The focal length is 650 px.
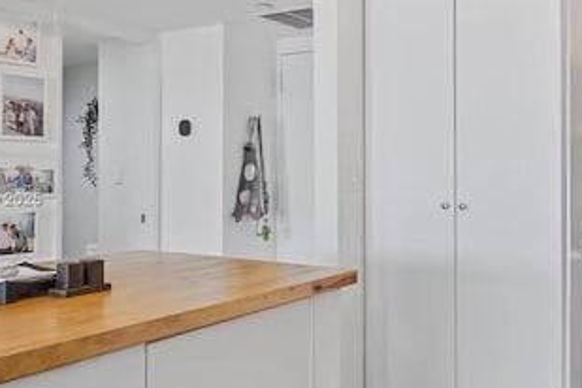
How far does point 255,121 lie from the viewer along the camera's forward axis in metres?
4.27

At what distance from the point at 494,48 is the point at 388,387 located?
165cm

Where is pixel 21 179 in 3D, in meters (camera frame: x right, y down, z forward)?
(-1.40, -0.07, 3.73)

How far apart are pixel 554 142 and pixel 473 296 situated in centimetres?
77

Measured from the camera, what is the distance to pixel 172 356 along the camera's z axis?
135cm

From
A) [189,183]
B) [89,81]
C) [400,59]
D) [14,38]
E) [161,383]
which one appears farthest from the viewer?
[89,81]

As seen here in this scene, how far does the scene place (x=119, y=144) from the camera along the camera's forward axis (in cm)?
477

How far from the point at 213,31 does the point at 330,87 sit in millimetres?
1415

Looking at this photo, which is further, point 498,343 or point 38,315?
point 498,343

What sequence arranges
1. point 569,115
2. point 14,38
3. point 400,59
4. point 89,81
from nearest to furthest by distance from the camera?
point 569,115 < point 400,59 < point 14,38 < point 89,81

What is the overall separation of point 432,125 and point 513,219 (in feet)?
1.89

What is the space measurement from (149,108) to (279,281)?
3125mm

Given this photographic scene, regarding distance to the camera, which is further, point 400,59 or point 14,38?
point 14,38

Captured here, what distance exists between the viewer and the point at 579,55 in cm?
262

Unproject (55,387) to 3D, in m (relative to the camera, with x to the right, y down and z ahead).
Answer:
(-0.38, 0.32, 1.16)

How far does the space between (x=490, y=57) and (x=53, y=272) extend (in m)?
1.94

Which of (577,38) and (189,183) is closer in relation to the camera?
(577,38)

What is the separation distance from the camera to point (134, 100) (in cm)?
467

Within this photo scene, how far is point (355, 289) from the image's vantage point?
10.3ft

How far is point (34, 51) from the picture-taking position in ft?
12.3

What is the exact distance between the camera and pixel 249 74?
13.9 ft

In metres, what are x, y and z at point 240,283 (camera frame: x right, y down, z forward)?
(-0.12, 0.23, 1.67)

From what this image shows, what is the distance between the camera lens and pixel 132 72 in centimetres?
468
